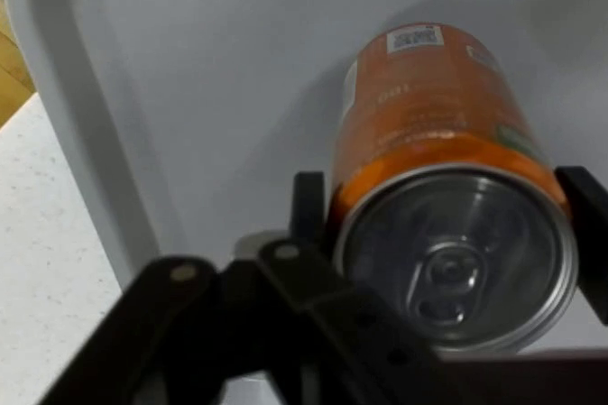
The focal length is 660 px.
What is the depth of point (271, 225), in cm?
32.4
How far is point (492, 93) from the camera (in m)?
0.172
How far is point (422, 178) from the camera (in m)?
0.141
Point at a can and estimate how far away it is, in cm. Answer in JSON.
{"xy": [452, 232], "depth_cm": 14.6}
